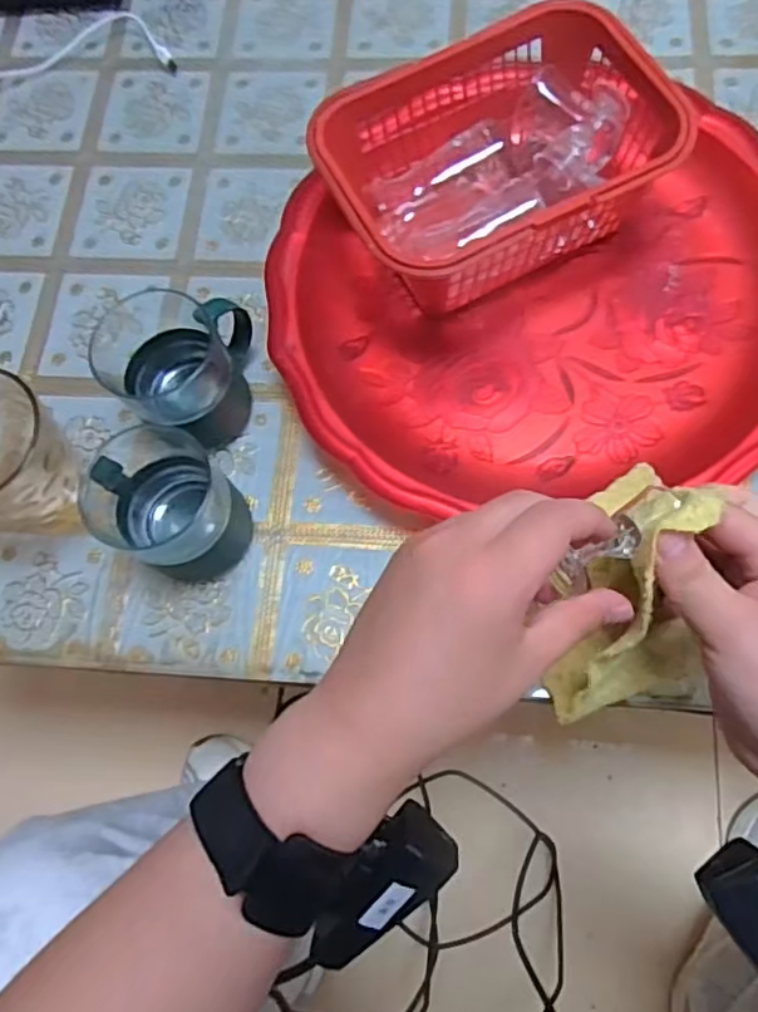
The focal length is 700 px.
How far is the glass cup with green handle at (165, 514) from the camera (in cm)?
42.4
